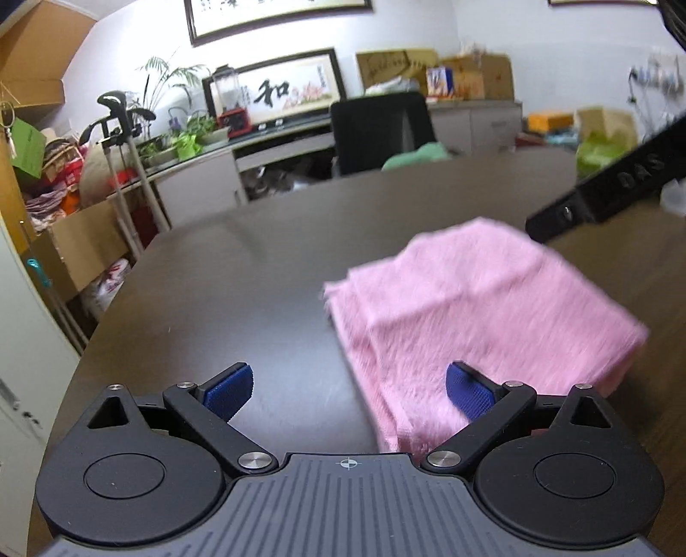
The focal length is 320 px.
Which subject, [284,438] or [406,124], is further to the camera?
[406,124]

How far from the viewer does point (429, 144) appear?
1.29 m

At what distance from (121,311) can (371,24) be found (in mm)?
2247

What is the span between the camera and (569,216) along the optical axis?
0.11 m

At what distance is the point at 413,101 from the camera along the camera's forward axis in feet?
4.04

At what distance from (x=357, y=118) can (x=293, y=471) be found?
1410 mm

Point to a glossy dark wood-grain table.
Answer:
(257, 274)

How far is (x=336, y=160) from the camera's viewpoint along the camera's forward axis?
4.151ft

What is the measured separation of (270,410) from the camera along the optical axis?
17.8 cm

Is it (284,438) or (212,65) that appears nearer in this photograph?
(284,438)

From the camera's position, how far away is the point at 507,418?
7.3cm

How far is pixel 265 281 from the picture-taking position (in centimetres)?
30.6

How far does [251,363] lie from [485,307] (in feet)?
0.53

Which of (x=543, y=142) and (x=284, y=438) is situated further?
(x=543, y=142)

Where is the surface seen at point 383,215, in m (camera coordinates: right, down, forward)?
(0.041, -0.091, 0.389)

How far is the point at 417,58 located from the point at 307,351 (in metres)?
2.30

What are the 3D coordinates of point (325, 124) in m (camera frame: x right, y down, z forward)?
(-0.123, -0.812, 1.424)

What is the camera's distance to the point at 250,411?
17.9cm
